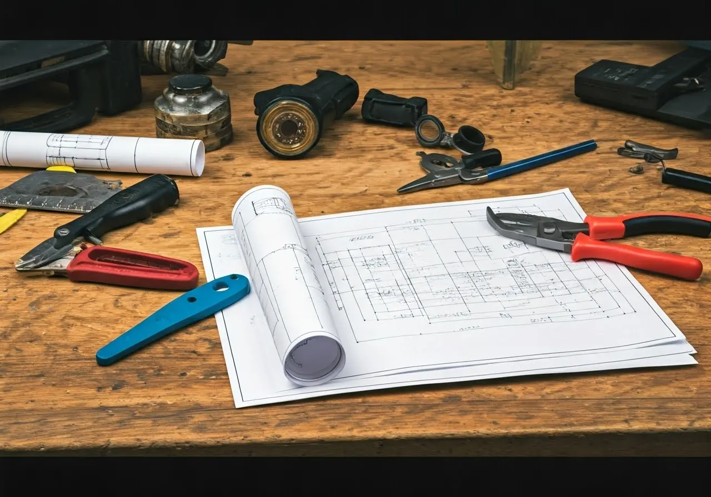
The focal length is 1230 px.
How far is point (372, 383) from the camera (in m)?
0.972
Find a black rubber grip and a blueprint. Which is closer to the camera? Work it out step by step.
Black rubber grip: pixel (122, 209), depth ≈ 117.5 cm
Blueprint: pixel (418, 299), depth ≈ 106.5 cm
Depths: 106.5 < 117.5
Answer: blueprint
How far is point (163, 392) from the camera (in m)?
0.972
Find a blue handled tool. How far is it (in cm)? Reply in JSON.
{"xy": [482, 167], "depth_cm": 131.1}
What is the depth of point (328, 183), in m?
1.283
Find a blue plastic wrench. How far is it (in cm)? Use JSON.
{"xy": [177, 317], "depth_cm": 103.6}
